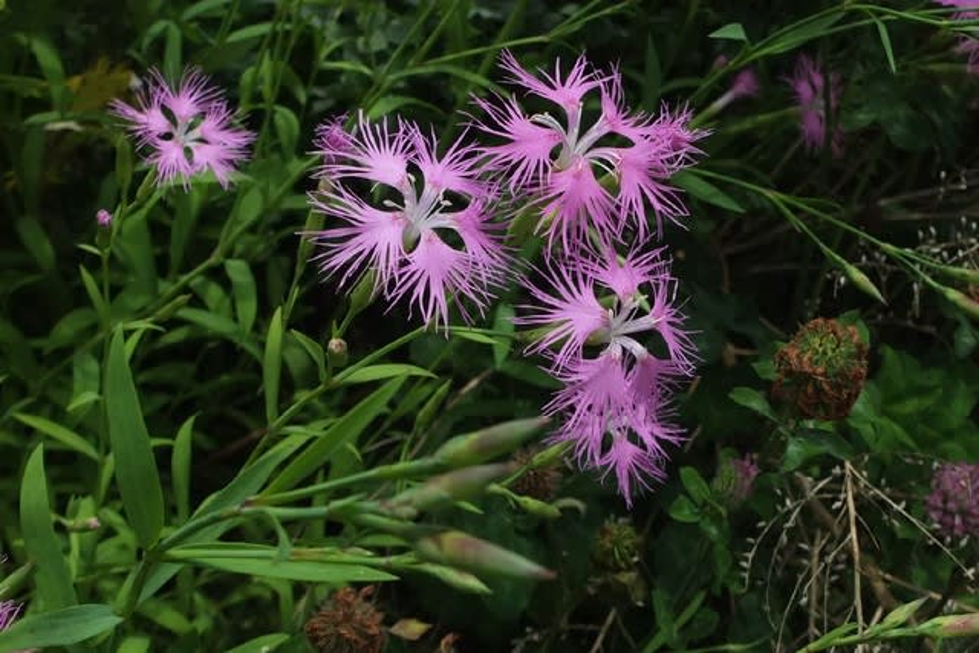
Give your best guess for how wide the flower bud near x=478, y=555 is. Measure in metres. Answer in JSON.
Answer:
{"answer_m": 0.007}
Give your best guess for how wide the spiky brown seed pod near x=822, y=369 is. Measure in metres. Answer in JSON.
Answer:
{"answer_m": 0.026}
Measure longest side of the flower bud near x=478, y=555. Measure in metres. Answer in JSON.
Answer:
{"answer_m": 0.029}
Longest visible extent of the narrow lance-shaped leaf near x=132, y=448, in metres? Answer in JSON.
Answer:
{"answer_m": 0.052}
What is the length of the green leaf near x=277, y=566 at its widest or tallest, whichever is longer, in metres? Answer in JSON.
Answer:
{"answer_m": 0.053}
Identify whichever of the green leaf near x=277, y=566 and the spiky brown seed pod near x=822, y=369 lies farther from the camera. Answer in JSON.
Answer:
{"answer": "spiky brown seed pod"}
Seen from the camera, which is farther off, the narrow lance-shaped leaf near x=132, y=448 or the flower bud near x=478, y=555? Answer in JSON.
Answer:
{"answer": "narrow lance-shaped leaf"}
